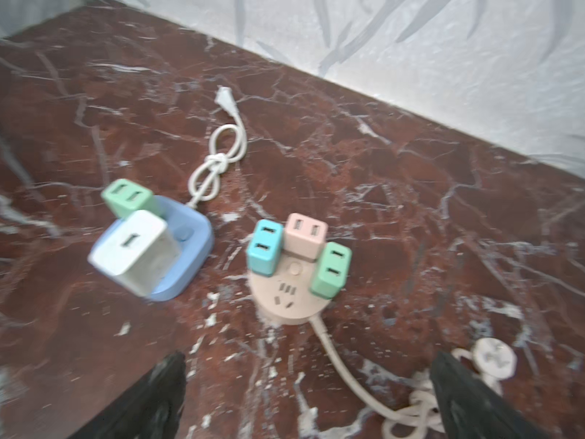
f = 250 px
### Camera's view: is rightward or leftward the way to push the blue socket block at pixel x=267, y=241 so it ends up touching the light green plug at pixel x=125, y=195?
Leftward

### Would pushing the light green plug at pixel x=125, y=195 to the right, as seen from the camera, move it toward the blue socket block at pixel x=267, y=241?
Yes

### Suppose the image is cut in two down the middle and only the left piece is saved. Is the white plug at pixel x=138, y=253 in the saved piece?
Yes

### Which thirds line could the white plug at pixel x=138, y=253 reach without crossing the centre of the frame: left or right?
Left

